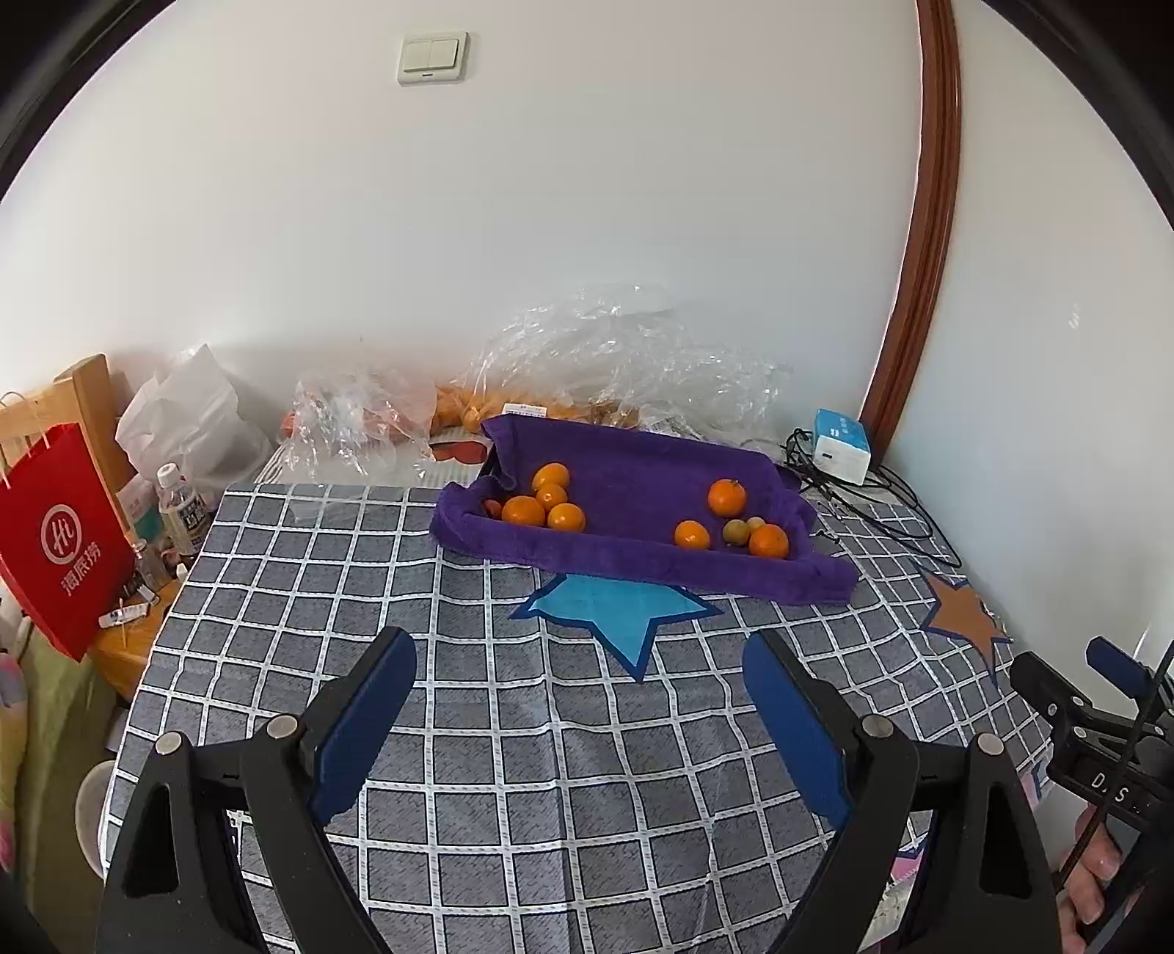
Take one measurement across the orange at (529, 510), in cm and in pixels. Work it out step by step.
Actual span ≈ 3.9 cm
Edges: (502, 508), (545, 512)
Apparent span = √((545 - 502)² + (512 - 508)²) = 43 px
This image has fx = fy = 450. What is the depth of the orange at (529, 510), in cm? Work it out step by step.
Depth = focal length × actual span / apparent span = 450 × 3.9 / 43 = 40.8 cm
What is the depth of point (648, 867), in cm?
19.5
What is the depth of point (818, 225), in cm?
52.5
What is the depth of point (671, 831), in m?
0.21
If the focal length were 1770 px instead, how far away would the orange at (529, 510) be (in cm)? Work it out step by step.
Depth = focal length × actual span / apparent span = 1770 × 3.9 / 43 = 160.5 cm
